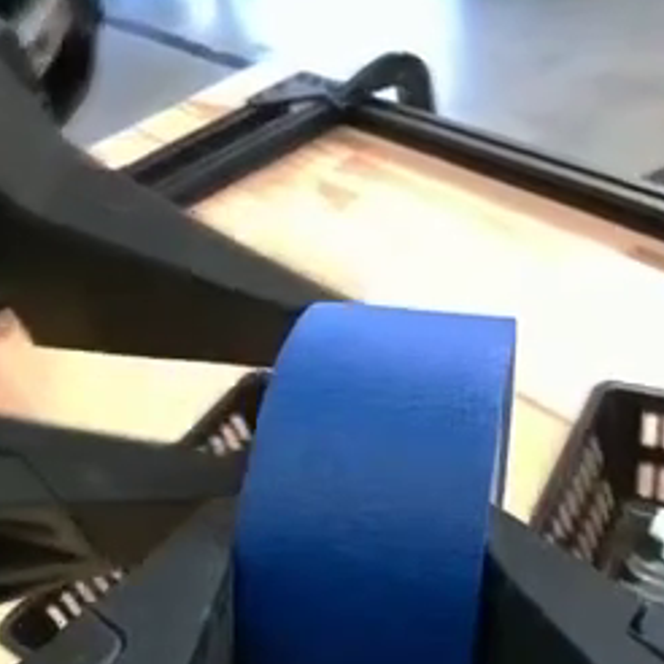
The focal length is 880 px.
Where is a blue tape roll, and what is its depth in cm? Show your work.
Pixel: (376, 465)
Opposite edges: (236, 536), (482, 566)
Size in the image = √((482 - 236)² + (566 - 536)²) = 248 px
Real size ≈ 2.4 cm
Depth = focal length × real size / size in the image = 880 × 2.4 / 248 = 8.5 cm
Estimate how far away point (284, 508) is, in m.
0.087
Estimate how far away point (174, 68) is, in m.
3.176
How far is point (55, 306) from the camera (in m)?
0.156
